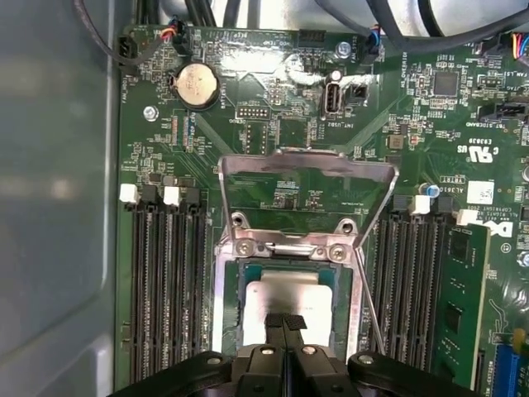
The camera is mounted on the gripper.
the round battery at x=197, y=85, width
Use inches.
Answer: approx. 0.9 in
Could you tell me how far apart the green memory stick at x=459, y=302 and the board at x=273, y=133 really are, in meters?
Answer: approx. 0.118 m
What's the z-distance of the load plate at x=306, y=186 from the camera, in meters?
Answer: approx. 0.167 m
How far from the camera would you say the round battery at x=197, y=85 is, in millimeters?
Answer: approx. 159 mm
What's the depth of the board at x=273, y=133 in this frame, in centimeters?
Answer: approx. 16.5 cm
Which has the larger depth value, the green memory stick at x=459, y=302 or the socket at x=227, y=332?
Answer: the socket
